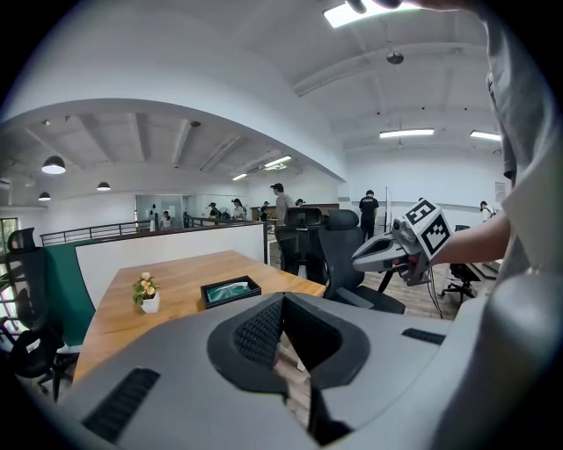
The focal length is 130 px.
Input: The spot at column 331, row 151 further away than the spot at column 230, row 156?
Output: nope
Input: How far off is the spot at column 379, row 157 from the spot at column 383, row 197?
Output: 127 cm
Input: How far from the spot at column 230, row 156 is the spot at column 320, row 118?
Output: 366 cm
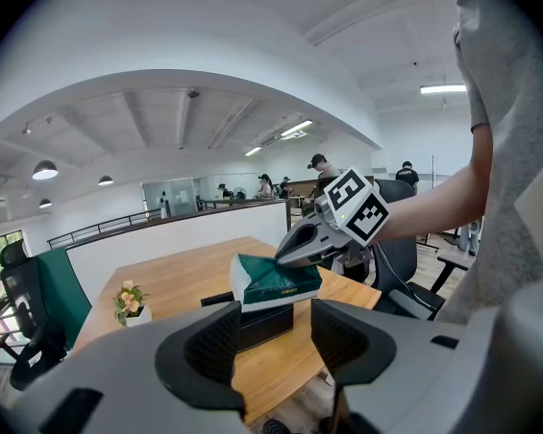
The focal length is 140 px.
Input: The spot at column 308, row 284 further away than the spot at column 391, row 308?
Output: nope
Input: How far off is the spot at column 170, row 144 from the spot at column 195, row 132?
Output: 120 cm
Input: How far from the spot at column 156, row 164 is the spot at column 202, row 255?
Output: 593 cm
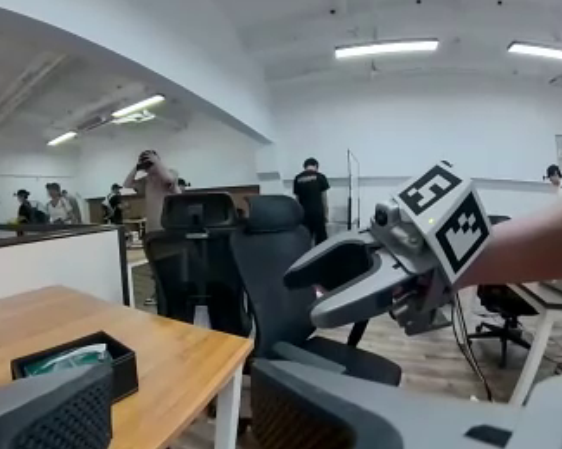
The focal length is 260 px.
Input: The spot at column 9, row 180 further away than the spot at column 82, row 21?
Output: yep
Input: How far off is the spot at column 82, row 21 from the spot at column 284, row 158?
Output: 380 cm
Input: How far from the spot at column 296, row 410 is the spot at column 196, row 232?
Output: 105 cm
